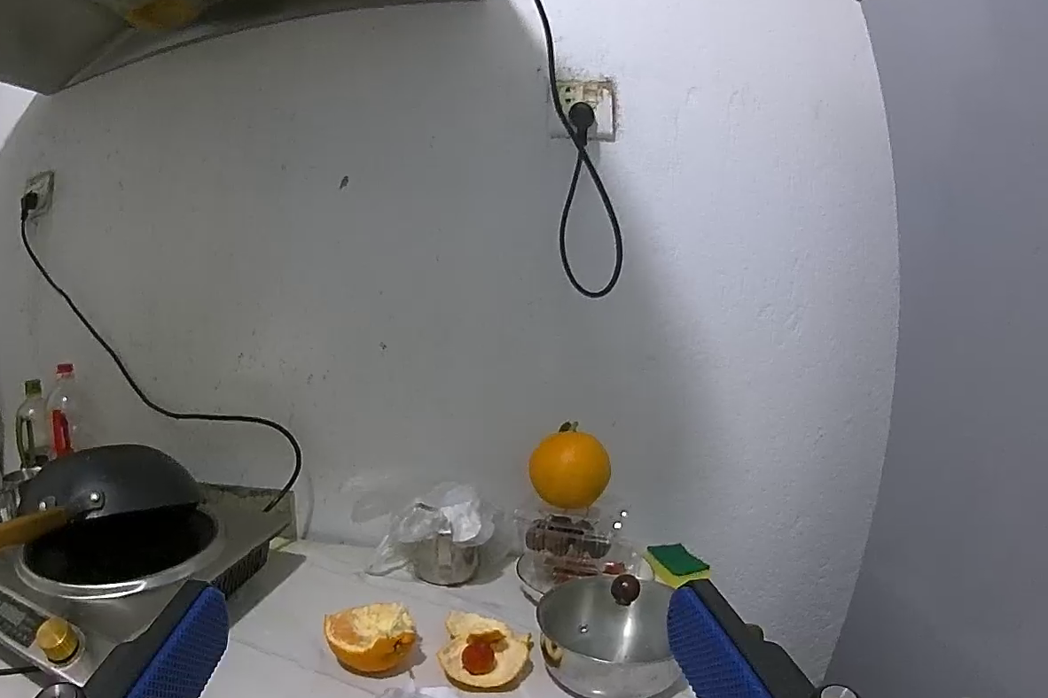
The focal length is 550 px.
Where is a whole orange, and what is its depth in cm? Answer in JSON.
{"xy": [570, 470], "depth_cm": 58.6}
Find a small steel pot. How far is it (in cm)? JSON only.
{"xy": [605, 650], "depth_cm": 45.2}
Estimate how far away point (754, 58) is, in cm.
57.6
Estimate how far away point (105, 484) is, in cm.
58.4
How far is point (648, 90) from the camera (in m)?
0.620
